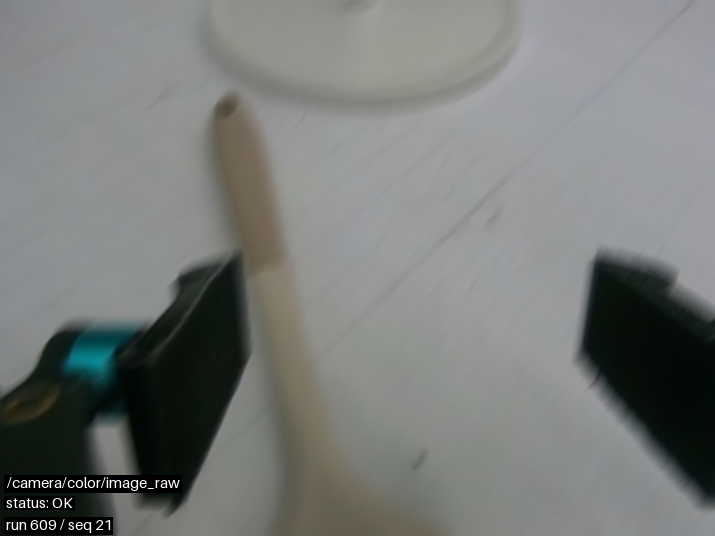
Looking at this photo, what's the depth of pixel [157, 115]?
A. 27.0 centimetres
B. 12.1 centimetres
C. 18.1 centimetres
A

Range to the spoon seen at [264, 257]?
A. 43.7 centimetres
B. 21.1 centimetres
B

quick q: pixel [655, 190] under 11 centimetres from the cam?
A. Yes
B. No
B

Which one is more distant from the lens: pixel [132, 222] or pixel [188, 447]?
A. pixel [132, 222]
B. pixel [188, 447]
A

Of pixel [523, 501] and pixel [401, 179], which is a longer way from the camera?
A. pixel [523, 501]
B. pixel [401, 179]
B

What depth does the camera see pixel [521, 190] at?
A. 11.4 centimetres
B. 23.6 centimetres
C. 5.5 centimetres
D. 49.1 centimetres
B

